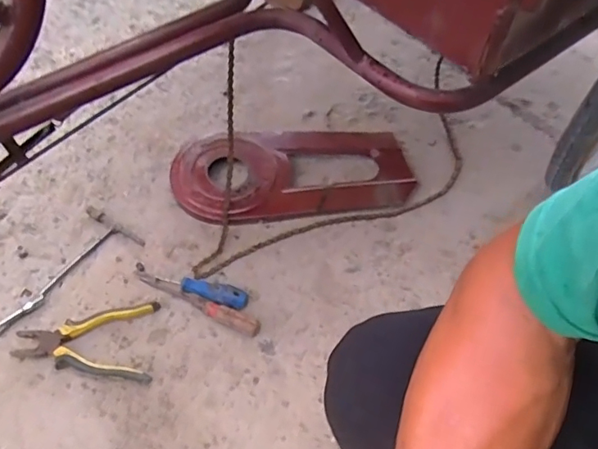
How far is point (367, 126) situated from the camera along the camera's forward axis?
39.82 inches

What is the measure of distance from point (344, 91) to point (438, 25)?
23.25 inches

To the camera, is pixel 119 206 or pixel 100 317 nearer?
pixel 100 317

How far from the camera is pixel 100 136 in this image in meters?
0.936

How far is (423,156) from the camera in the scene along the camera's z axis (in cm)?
93.8

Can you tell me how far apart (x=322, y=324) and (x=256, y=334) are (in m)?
0.098

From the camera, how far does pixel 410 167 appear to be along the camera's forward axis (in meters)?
0.910

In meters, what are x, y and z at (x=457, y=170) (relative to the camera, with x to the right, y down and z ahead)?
(0.295, -0.101, 0.921)

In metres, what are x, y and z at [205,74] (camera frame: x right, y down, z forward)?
(-0.201, -0.322, 1.061)

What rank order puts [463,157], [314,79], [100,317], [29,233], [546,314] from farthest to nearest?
1. [314,79]
2. [463,157]
3. [29,233]
4. [100,317]
5. [546,314]

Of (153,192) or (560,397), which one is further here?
(153,192)

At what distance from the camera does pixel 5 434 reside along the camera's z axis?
616 millimetres

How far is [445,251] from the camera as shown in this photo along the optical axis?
0.826m

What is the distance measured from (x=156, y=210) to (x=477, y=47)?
0.581 m

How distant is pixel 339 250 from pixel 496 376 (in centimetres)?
52.8

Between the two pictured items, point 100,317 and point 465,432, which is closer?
point 465,432

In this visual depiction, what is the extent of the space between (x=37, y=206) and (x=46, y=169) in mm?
84

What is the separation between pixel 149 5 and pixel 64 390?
37.58 inches

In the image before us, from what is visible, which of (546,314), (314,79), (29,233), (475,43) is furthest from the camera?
(314,79)

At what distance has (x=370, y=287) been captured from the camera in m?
0.774

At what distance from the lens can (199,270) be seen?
767mm

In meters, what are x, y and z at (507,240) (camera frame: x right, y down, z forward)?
(0.133, 0.010, 0.316)

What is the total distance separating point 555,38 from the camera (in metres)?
0.540
